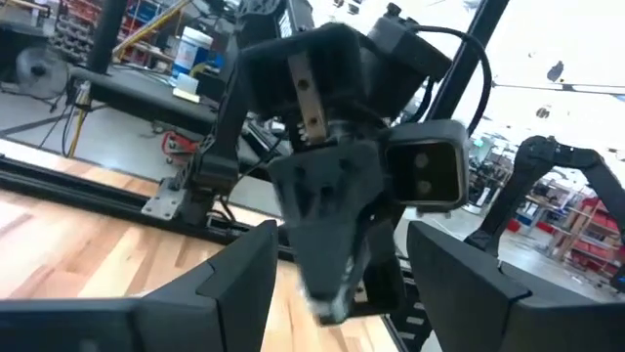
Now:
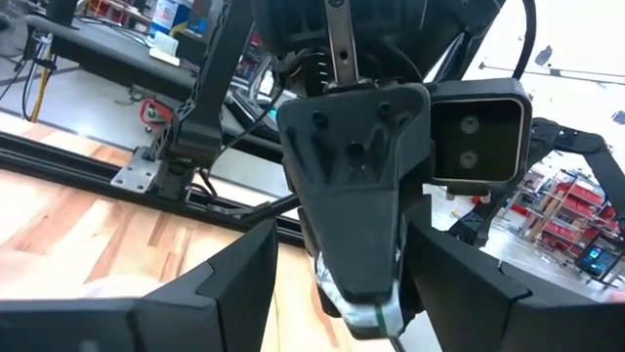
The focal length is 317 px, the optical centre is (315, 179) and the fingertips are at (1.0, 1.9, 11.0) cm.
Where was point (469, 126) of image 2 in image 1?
[420, 162]
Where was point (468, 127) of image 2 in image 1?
[419, 163]
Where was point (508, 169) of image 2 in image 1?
[454, 193]
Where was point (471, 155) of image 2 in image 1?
[426, 183]
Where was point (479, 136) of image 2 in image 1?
[429, 169]
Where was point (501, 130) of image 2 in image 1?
[444, 164]
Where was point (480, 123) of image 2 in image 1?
[429, 159]
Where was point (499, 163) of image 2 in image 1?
[447, 188]
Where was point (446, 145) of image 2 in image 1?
[407, 175]
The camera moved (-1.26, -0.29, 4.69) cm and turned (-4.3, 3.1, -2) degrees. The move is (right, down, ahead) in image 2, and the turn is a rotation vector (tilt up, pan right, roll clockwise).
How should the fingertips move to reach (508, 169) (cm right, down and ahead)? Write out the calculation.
Match in image 1: (454, 193)
Lens distortion: small
Corrected for the turn = (454, 193) rotated by (4.3, -3.1, 2) degrees = (434, 174)
Shift in x = 434 - 508 = -74 px
Pixels from centre = 434 - 315 = 119 px
Depth = (focal length · move right - pixels from centre · move ahead) / shift = (317 · (-1.26) - 119 · 4.69) / (-74) = (-399.42 - 558.11) / (-74) = -957.53 / (-74) = 12.9 cm
Right of the camera = (x - centre x) · depth / focal length = (508 - 315) · 12.9 / 317 = 7.9 cm
Down from the camera = (y - centre y) · depth / focal length = (169 - 179) · 12.9 / 317 = -0.4 cm
From the fingertips = (right, down, depth) - fingertips = (7.9, -0.4, 12.9) - (1.0, 1.9, 11.0) = (6.9, -2.3, 1.9) cm
Between the fingers? no
